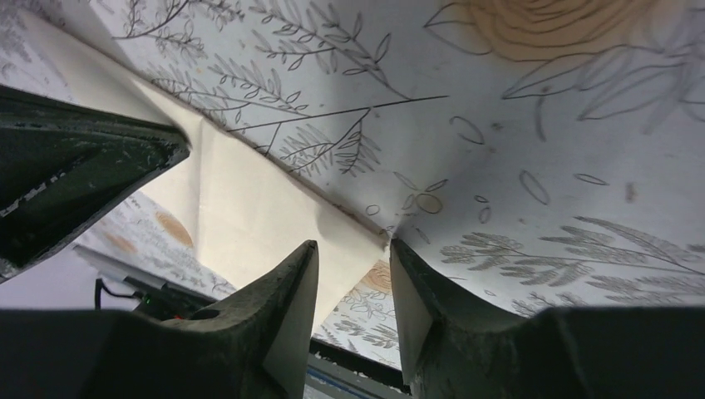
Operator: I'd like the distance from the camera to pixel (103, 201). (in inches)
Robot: Roughly 6.1 in.
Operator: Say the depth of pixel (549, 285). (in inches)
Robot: Roughly 4.8 in.
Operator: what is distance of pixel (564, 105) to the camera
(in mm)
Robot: Roughly 80 mm.
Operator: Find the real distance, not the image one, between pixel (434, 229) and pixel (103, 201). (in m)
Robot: Roughly 0.140 m.
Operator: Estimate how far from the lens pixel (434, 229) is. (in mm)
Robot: Roughly 131 mm.
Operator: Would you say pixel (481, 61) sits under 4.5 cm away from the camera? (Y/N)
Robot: N.
